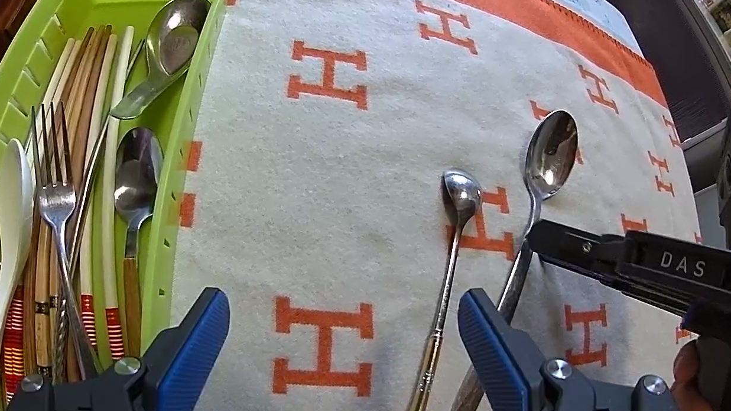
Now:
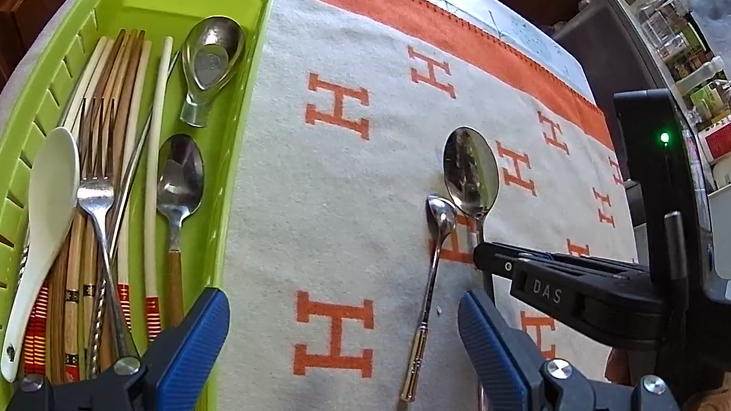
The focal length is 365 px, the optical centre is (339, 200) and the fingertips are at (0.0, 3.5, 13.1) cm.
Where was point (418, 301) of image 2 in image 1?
[432, 302]
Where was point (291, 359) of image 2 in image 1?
[269, 376]
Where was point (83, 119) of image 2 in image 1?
[46, 127]
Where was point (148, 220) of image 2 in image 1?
[105, 226]
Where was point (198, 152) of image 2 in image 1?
[156, 145]
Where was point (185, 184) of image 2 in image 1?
[143, 182]
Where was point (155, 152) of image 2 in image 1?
[112, 151]
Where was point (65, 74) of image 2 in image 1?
[30, 84]
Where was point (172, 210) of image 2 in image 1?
[131, 213]
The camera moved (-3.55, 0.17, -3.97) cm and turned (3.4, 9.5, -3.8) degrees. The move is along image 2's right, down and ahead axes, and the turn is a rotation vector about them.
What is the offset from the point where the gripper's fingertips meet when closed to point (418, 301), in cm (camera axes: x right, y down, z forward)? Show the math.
Match in image 1: (432, 302)
Lens distortion: small
Without the rotation = (432, 302) rotated by (-3.4, -9.5, 3.8) degrees = (363, 327)
Parallax in x = 363 − 418 = -55 px
Pixels from centre = 363 − 339 = 24 px
Depth = (focal length × move right − pixels from centre × move ahead) ÷ parallax = (365 × (-3.55) − 24 × (-3.97)) ÷ (-55) = (-1295.75 − (-95.28)) ÷ (-55) = -1200.47 ÷ (-55) = 21.8 cm
Right of the camera ≈ 5.0 cm
Down from the camera ≈ 6.3 cm
From the fingertips = (right, down, depth) − fingertips = (5.0, 6.3, 21.8) − (0.0, 3.5, 13.1) = (5.0, 2.8, 8.7) cm
Between the fingers? no
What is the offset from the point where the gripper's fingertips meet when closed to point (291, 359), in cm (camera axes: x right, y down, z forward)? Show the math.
Match in image 1: (269, 376)
Lens distortion: large, but it mostly cancels out here
Without the rotation = (269, 376) rotated by (-3.4, -9.5, 3.8) degrees = (187, 406)
Parallax in x = 187 − 291 = -104 px
Pixels from centre = 187 − 339 = -152 px
Depth = (focal length × move right − pixels from centre × move ahead) ÷ parallax = (365 × (-3.55) − (-152) × (-3.97)) ÷ (-104) = (-1295.75 − 603.44) ÷ (-104) = -1899.19 ÷ (-104) = 18.3 cm
Right of the camera ≈ -2.6 cm
Down from the camera ≈ 8.6 cm
From the fingertips = (right, down, depth) − fingertips = (-2.6, 8.6, 18.3) − (0.0, 3.5, 13.1) = (-2.6, 5.1, 5.2) cm
Between the fingers? no
